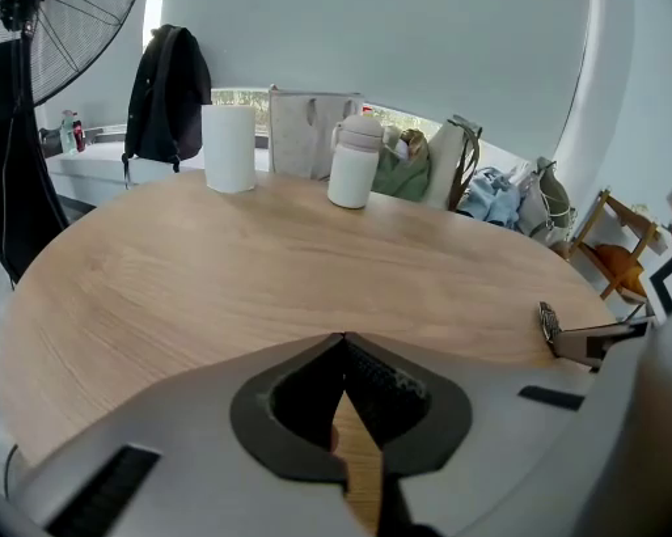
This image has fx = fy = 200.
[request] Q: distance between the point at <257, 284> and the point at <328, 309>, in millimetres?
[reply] about 66mm
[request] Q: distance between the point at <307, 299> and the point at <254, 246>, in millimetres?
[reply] about 86mm
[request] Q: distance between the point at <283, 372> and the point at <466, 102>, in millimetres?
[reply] about 808mm
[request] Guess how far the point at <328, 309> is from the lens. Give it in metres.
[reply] about 0.165m
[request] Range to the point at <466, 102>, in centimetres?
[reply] about 43.3cm
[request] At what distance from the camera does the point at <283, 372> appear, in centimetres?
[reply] about 7.3cm
